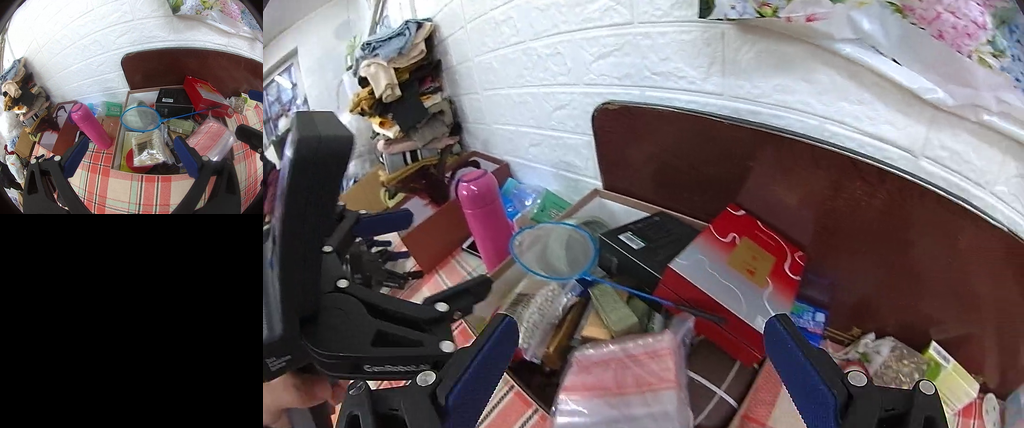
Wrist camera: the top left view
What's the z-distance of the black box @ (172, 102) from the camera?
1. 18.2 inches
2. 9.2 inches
2
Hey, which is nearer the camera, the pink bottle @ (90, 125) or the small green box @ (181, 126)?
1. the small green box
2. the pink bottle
1
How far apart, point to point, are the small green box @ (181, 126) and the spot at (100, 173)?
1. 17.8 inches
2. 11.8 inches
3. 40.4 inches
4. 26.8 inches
2
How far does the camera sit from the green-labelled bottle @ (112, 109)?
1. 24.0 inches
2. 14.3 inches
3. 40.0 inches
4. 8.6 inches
2
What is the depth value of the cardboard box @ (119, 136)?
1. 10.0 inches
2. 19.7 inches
1
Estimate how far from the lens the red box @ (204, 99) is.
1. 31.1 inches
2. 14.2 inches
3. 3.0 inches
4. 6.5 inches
4
